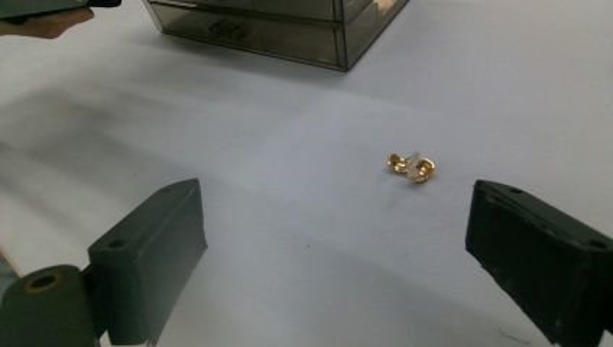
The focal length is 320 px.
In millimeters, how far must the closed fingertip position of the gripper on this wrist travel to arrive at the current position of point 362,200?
57

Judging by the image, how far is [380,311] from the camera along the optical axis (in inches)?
5.12

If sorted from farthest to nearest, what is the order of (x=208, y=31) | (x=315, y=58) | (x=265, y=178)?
(x=208, y=31) → (x=315, y=58) → (x=265, y=178)

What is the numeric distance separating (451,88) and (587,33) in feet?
0.346

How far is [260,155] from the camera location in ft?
0.652

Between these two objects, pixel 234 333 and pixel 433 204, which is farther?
pixel 433 204

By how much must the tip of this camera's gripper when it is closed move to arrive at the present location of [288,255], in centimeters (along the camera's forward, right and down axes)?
(4.1, -1.7, 3.3)

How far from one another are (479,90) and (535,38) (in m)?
0.070

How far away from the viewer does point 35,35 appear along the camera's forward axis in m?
0.192

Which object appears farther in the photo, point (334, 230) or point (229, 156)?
point (229, 156)

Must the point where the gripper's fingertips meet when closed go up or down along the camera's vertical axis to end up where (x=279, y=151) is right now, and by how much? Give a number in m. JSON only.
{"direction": "up", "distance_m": 0.020}

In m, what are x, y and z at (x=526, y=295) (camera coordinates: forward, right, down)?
(0.074, 0.053, 0.029)

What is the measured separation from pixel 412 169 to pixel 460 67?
10.2 cm

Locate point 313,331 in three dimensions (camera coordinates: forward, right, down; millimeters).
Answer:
(130, 3, 66)

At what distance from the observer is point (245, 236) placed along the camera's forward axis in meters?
0.164

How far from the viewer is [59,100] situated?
11.36 inches

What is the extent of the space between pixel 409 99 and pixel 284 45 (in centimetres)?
10.9

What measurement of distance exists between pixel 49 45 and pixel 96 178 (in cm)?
27.7

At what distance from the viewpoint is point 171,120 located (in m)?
0.238

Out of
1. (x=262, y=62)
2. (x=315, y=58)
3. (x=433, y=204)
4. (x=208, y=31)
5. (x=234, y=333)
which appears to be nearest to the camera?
(x=234, y=333)

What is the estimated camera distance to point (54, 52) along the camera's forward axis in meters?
0.359

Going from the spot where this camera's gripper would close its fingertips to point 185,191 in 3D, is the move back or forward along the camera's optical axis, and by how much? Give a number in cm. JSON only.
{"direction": "back", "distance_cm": 2.8}

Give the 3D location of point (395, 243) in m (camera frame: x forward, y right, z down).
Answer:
(0.147, 0.042, 0.033)

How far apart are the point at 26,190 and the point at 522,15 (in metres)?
0.387

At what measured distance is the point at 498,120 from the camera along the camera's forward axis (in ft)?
0.595

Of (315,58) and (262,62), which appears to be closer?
(315,58)

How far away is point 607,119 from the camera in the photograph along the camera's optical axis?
0.169m
